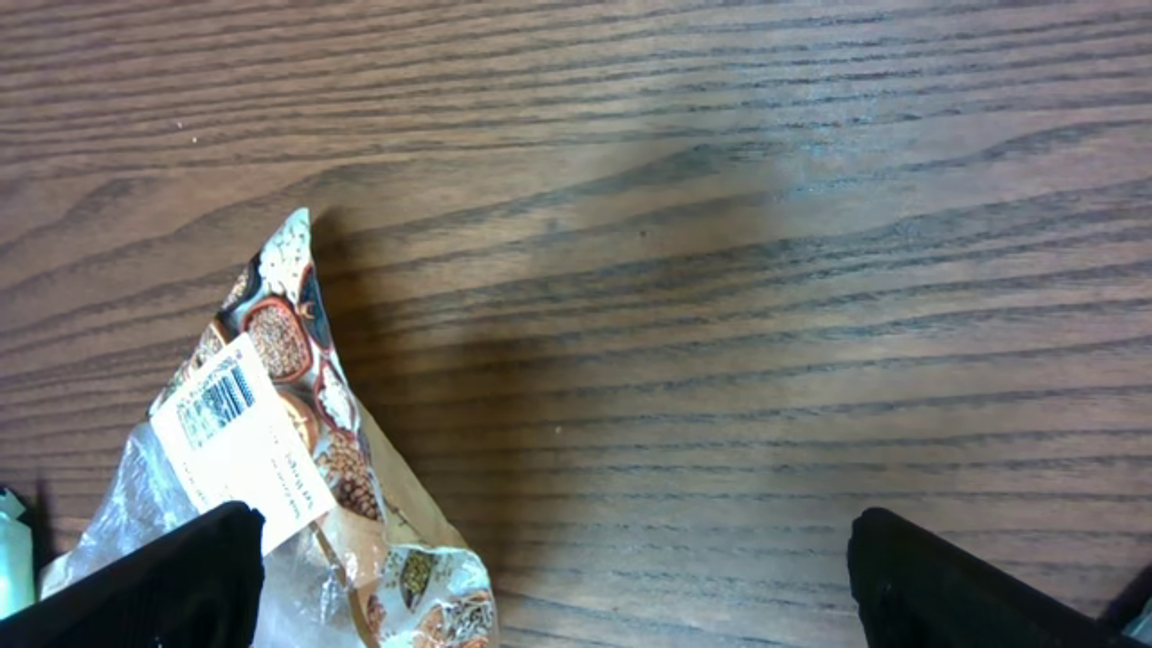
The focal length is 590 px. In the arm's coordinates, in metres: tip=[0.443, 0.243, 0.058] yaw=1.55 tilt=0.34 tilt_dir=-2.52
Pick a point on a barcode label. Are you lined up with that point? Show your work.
Barcode label: at (222, 402)
Spot straight below the gripper: (620, 417)
Offset right in the picture ≈ -0.094 m
Offset up in the picture ≈ 0.007 m
Picture right, in the arm's axes = (cos(yaw), sin(yaw)) = (cos(1.55), sin(1.55)) = (0.021, 1.000)
Picture up, in the arm's axes = (-sin(yaw), cos(yaw)) = (-1.000, 0.021)
Move = offset right × picture right + offset up × picture up = -0.094 × (0.021, 1.000) + 0.007 × (-1.000, 0.021) = (-0.009, -0.094) m
Target = tip + move = (0.443, 0.243) + (-0.009, -0.094) = (0.434, 0.149) m
Length of the move = √((-0.009)² + (-0.094)²) = 0.094 m
Lined up (within 0.02 m)? 0.094 ≥ 0.02, so no
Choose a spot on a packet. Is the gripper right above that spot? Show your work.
Packet: at (261, 434)
Spot straight below the gripper: (620, 417)
Offset right in the picture ≈ -0.082 m
Offset up in the picture ≈ 0.000 m
Picture right, in the arm's axes = (cos(yaw), sin(yaw)) = (cos(1.55), sin(1.55)) = (0.021, 1.000)
Picture up, in the arm's axes = (-sin(yaw), cos(yaw)) = (-1.000, 0.021)
Move = offset right × picture right + offset up × picture up = -0.082 × (0.021, 1.000) + 0.000 × (-1.000, 0.021) = (-0.002, -0.082) m
Target = tip + move = (0.443, 0.243) + (-0.002, -0.082) = (0.441, 0.161) m
Length of the move = √((-0.002)² + (-0.082)²) = 0.082 m
Lined up (within 0.02 m)? 0.082 ≥ 0.02, so no
